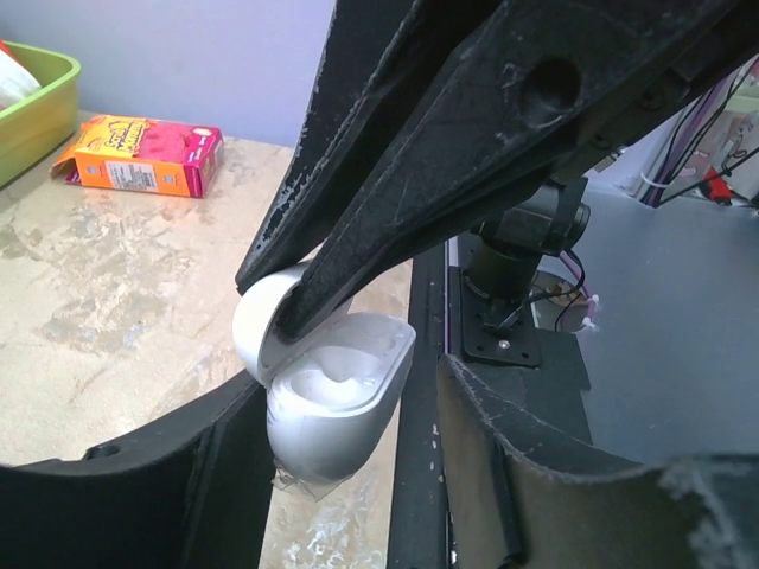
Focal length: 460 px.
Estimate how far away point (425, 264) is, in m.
0.50
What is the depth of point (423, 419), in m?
0.36
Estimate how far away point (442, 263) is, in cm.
51.1
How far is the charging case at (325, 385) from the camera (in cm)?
10.3
